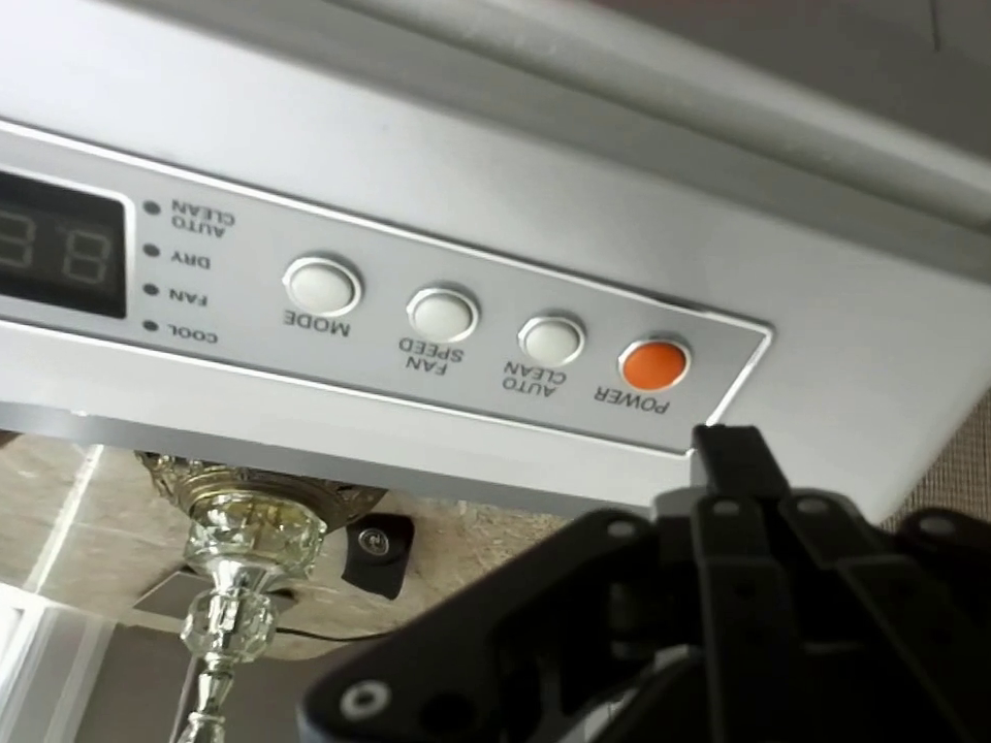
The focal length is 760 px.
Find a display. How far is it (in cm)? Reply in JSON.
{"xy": [33, 241], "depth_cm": 14.6}
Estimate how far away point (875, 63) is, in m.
0.168
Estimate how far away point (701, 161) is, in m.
0.157
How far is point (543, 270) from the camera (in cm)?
16.3
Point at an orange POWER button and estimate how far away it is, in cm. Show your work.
Pixel: (653, 366)
Opposite edges: (618, 365), (689, 365)
Size in pixels = 689 - 618 = 71 px
Real size: about 1.7 cm
Distance = focal length * real size / size in pixels = 760 * 1.7 / 71 = 18.2 cm
